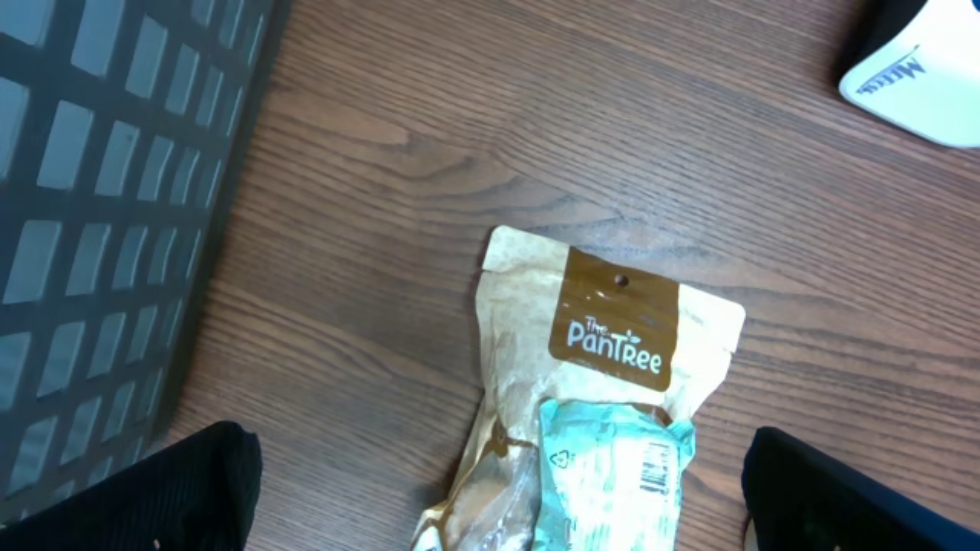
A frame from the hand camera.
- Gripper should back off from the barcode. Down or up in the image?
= up
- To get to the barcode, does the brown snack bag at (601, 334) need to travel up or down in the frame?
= down
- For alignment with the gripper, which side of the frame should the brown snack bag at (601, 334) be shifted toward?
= left
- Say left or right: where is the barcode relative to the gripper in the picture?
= right
